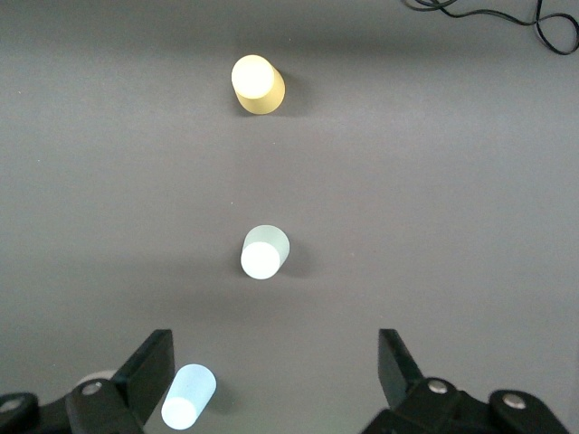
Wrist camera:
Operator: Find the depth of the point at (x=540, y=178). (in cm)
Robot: About 55.5 centimeters from the camera.
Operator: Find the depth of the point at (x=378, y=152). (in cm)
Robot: About 55.9 centimeters from the camera.
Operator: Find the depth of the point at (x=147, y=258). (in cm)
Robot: About 60.1 centimeters from the camera.
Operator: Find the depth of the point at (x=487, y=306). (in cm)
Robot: About 59.2 centimeters from the camera.
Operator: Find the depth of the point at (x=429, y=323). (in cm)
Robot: About 60.1 centimeters from the camera.
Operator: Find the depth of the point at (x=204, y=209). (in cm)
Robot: About 58.4 centimeters from the camera.
